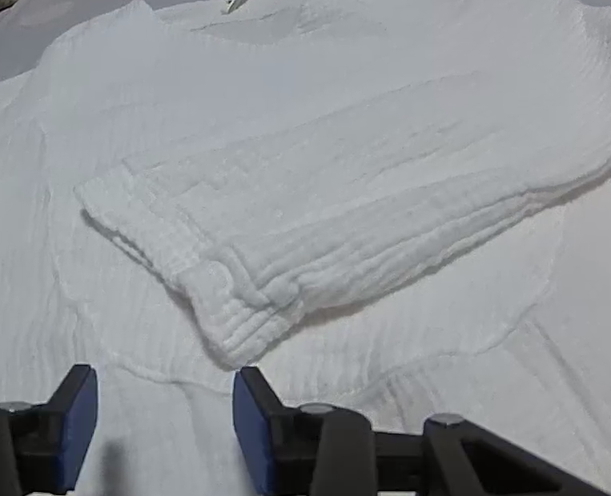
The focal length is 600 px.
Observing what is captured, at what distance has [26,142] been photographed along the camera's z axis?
35.0 cm

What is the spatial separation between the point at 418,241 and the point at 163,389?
0.104m

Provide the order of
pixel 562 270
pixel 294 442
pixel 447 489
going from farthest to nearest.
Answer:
pixel 562 270
pixel 294 442
pixel 447 489

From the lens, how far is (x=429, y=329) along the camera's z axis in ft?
0.649

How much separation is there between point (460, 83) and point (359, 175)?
0.104 meters

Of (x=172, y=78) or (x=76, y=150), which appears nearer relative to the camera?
(x=76, y=150)

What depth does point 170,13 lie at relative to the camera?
0.487 meters

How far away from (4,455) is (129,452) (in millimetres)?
108

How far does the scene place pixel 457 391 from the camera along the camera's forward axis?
176mm

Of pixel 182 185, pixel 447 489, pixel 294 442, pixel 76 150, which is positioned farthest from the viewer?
pixel 76 150

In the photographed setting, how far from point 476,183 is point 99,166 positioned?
0.197 m

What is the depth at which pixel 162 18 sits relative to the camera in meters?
0.477

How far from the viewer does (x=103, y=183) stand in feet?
0.961

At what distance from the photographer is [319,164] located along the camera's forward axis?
28.1 centimetres

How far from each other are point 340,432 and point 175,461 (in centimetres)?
9.7

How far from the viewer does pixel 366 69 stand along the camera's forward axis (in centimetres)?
35.3

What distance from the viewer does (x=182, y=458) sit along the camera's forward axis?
6.72 inches

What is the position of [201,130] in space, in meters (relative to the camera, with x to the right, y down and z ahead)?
(-0.057, -0.066, 0.324)

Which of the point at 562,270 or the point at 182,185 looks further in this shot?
the point at 182,185

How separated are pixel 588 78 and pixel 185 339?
0.263 metres

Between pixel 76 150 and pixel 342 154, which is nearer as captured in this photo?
pixel 342 154

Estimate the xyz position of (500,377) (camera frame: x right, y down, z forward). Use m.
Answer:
(0.062, 0.040, 0.178)

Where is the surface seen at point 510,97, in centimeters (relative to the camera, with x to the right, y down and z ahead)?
(11.4, -7.9, 30.4)
